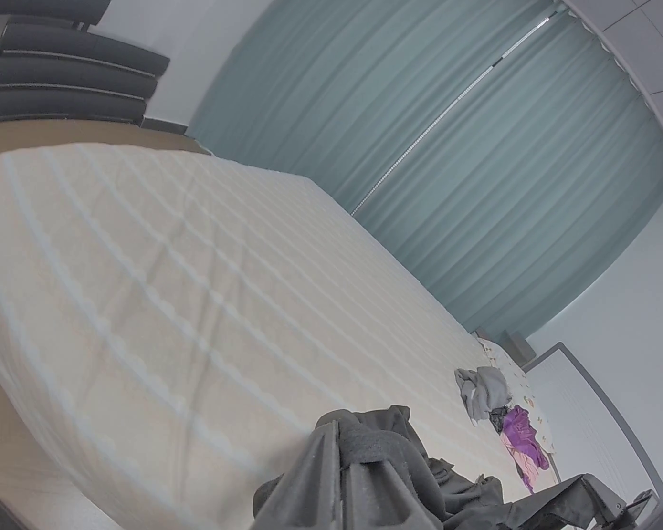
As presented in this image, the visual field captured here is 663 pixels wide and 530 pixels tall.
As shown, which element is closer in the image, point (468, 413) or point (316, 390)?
point (316, 390)

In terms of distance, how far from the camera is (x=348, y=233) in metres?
1.08

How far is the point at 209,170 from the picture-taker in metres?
0.63

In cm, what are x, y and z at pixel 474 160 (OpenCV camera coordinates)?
(91.1, -70.9, 143.4)

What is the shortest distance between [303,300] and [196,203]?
29.5 cm

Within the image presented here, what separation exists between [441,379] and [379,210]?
1.28 m

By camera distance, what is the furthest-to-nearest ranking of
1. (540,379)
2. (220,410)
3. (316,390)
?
(540,379) → (316,390) → (220,410)

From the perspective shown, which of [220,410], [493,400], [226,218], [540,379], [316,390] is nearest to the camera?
[220,410]

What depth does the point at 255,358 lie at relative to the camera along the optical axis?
292 mm

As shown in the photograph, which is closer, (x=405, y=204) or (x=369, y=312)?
(x=369, y=312)

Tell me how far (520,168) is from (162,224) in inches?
74.59

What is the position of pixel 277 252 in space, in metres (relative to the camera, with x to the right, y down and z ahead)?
(-0.118, -0.030, 0.541)

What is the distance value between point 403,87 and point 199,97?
1590 mm

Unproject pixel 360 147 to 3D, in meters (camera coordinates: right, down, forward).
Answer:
(0.189, -0.803, 1.619)

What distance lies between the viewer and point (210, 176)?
60.8 cm

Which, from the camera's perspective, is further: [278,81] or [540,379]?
[278,81]

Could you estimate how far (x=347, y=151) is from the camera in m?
1.65

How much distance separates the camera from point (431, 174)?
153.6 centimetres

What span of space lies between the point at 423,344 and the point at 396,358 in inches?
9.33

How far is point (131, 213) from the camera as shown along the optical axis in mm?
328

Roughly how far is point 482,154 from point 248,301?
170.9cm

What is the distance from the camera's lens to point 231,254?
42.4 centimetres

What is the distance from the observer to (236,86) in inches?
67.96
